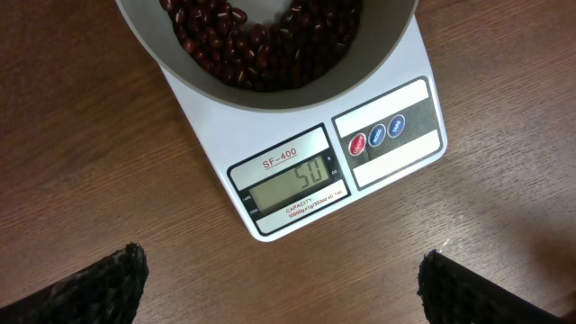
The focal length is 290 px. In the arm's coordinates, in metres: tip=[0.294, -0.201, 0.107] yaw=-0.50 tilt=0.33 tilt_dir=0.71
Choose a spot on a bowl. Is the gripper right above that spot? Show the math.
Bowl: at (387, 13)
Spot straight below the gripper: (269, 192)
Offset right in the picture ≈ 0.053 m
Offset up in the picture ≈ 0.097 m
Picture right, in the arm's axes = (cos(yaw), sin(yaw)) = (cos(-0.50), sin(-0.50)) = (0.878, -0.479)
Picture up, in the arm's axes = (-sin(yaw), cos(yaw)) = (0.479, 0.878)
Move = offset right × picture right + offset up × picture up = 0.053 × (0.878, -0.479) + 0.097 × (0.479, 0.878) = (0.093, 0.060) m
Goal = tip + move = (0.294, -0.201) + (0.093, 0.060) = (0.387, -0.141) m
Distance to move = √(0.093² + 0.060²) = 0.111 m
Lined up (within 0.02 m)? 0.111 ≥ 0.02, so no
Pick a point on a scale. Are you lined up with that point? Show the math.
Scale: at (301, 161)
Spot straight below the gripper: (269, 192)
Offset right in the picture ≈ 0.021 m
Offset up in the picture ≈ 0.020 m
Picture right, in the arm's axes = (cos(yaw), sin(yaw)) = (cos(-0.50), sin(-0.50)) = (0.878, -0.479)
Picture up, in the arm's axes = (-sin(yaw), cos(yaw)) = (0.479, 0.878)
Move = offset right × picture right + offset up × picture up = 0.021 × (0.878, -0.479) + 0.020 × (0.479, 0.878) = (0.028, 0.008) m
Goal = tip + move = (0.294, -0.201) + (0.028, 0.008) = (0.322, -0.193) m
Distance to move = √(0.028² + 0.008²) = 0.029 m
Lined up (within 0.02 m)? 0.029 ≥ 0.02, so no
